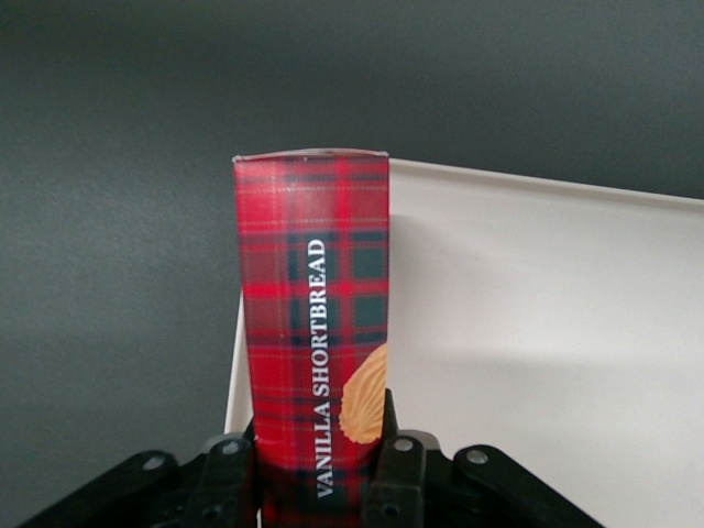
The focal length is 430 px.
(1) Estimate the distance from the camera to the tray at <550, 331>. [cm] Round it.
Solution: 25
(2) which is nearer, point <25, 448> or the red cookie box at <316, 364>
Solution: red cookie box at <316, 364>
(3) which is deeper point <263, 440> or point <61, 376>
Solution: point <61, 376>
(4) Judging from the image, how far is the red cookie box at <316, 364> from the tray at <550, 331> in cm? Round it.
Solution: 19
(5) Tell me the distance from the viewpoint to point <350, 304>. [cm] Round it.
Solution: 11
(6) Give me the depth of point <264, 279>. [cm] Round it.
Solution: 11
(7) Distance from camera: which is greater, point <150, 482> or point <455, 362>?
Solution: point <455, 362>
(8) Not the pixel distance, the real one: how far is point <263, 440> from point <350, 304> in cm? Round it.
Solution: 5
